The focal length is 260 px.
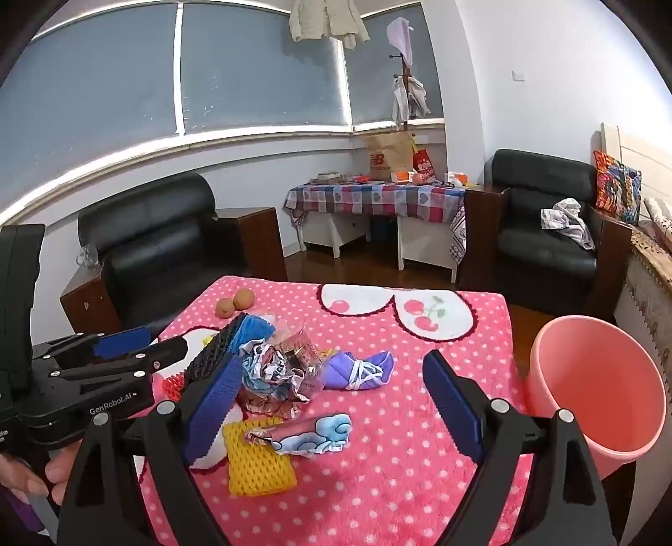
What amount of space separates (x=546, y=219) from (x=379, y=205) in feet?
3.15

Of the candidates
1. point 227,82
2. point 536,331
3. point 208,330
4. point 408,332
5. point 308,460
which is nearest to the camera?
point 308,460

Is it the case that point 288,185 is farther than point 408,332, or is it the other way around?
point 288,185

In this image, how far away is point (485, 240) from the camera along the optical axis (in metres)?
1.07

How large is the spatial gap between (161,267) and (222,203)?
638 mm

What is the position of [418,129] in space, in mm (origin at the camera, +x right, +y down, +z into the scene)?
(662, -1226, 1696)

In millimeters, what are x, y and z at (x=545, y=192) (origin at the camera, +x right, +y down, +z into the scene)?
(1251, -549, 1076)

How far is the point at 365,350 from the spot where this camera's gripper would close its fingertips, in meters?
0.18

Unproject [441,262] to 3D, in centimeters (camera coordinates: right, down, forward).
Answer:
(61.5, -13.1, 139.1)

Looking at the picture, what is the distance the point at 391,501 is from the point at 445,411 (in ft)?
0.42

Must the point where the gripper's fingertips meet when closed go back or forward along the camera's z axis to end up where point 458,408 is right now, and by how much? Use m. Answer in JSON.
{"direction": "back", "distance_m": 0.054}

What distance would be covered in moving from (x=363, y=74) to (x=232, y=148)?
1.45 meters

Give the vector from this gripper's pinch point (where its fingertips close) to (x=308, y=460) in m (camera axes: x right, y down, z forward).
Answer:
(-0.023, 0.113, 0.054)

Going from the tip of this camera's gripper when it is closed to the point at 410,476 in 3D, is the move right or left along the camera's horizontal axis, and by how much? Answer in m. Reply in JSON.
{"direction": "right", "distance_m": 0.060}

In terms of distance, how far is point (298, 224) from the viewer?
1989 mm

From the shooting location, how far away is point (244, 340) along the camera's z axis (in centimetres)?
21.3

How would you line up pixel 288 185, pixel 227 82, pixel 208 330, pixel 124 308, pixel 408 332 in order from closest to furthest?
1. pixel 408 332
2. pixel 208 330
3. pixel 124 308
4. pixel 227 82
5. pixel 288 185

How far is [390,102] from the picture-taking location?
1784 mm

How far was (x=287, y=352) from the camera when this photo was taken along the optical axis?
0.26m

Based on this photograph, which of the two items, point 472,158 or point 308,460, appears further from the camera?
point 472,158

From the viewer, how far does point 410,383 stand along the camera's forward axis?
0.25 meters

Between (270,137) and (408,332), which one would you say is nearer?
(408,332)

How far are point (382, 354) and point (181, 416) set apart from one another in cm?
22.8

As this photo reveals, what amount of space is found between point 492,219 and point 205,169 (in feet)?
5.31

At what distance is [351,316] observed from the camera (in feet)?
1.22

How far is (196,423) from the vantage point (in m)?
0.07

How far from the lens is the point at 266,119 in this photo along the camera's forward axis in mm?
1529
